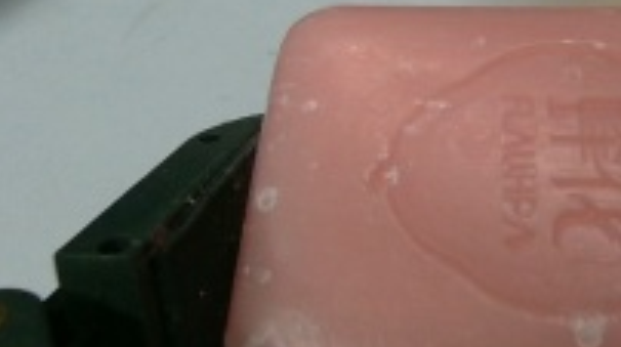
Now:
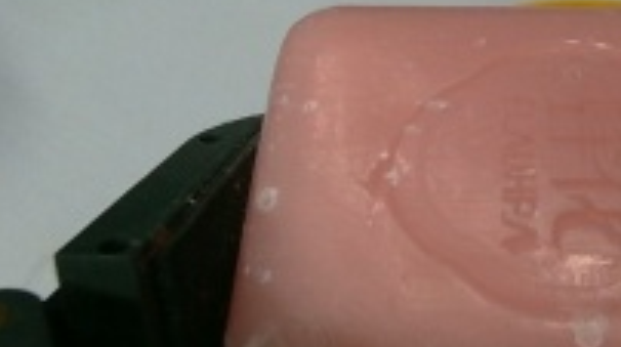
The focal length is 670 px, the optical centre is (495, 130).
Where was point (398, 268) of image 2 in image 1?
moved
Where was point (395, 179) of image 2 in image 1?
moved
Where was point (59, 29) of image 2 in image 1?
out of view
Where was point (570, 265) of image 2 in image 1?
moved
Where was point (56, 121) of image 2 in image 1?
out of view
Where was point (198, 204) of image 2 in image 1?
on the gripper
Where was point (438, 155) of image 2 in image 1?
moved
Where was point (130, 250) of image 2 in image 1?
on the gripper
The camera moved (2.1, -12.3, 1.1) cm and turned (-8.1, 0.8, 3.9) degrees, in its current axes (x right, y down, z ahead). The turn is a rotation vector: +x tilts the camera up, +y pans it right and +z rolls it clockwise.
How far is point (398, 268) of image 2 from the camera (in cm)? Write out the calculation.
In image 1: it moved, so can't triangulate
Depth by eye ≈ 7.3 cm
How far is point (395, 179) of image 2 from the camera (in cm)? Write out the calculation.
In image 1: it moved, so can't triangulate
Depth by eye ≈ 7.8 cm
